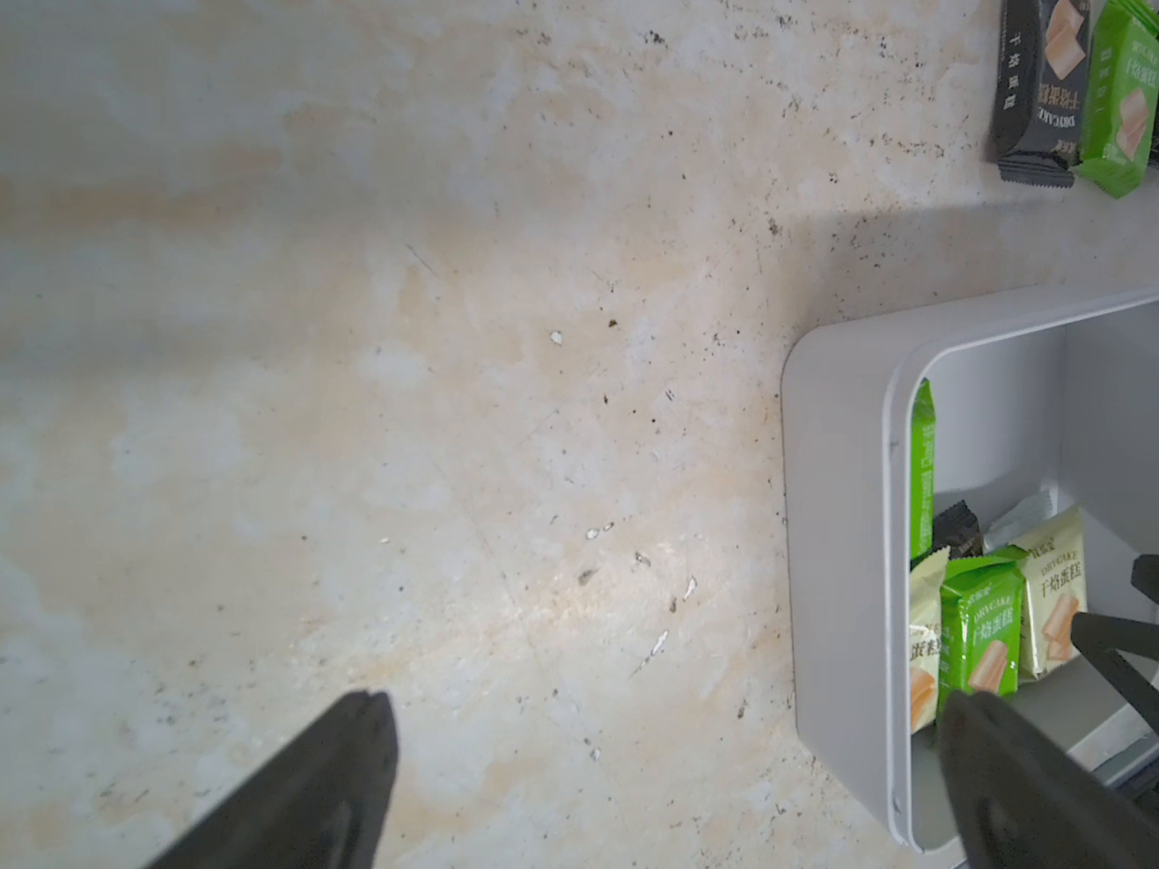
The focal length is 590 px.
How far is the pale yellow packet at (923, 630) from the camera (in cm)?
24.1
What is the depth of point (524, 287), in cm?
18.0
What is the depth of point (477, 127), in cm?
16.8
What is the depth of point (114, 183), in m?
0.135
